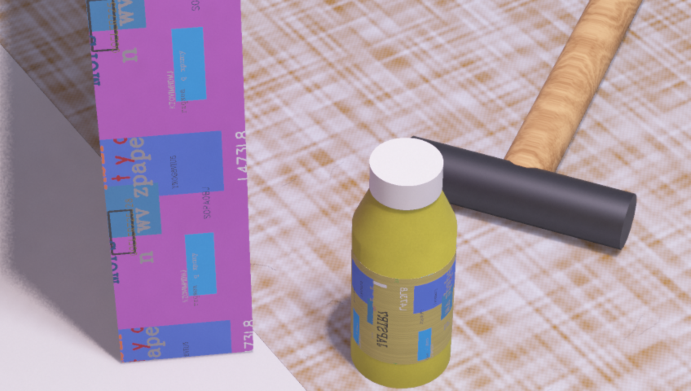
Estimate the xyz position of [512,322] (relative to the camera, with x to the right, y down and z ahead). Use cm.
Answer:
(7.5, 5.7, 92.9)

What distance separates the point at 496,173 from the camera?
3.171ft

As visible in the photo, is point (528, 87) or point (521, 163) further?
point (528, 87)

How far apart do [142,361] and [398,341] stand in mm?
117

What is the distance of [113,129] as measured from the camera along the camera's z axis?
822 mm

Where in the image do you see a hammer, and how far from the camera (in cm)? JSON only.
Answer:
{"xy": [546, 143], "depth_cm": 98.5}

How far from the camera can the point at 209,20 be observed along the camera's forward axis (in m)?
0.792

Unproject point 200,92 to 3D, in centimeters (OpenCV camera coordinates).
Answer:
(-5.7, -4.1, 81.5)

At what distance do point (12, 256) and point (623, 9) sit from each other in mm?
340

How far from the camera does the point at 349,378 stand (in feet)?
2.963

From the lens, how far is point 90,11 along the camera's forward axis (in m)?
0.783

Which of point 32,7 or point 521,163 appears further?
point 32,7

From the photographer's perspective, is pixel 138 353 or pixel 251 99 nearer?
pixel 138 353

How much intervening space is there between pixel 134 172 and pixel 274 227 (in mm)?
150

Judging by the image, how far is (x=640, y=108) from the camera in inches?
41.08

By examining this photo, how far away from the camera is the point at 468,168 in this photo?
970mm

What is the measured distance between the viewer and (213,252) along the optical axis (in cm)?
87.2

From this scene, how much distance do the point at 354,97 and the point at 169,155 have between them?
23.1 centimetres
